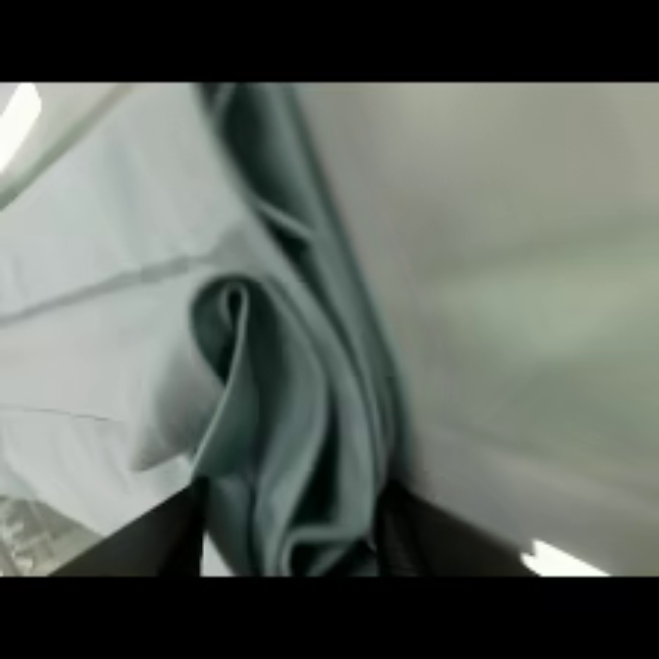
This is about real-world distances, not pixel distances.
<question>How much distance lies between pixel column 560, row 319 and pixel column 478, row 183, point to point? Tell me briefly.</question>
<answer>Straight line: 1.1 inches.</answer>
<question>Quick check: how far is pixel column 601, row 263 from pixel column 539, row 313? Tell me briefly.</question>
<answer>Approximately 0.6 inches.</answer>
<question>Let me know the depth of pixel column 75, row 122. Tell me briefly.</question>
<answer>Roughly 8.4 inches from the viewpoint.</answer>
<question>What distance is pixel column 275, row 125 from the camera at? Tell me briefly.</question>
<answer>5.9 inches.</answer>
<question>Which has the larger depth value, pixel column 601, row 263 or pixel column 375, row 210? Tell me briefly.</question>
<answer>The farther one is pixel column 375, row 210.</answer>
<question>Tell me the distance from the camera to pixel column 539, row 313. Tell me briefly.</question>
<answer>I'd estimate 4.8 inches.</answer>
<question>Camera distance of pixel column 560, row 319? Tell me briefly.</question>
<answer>Pixel column 560, row 319 sits about 4.7 inches away.</answer>
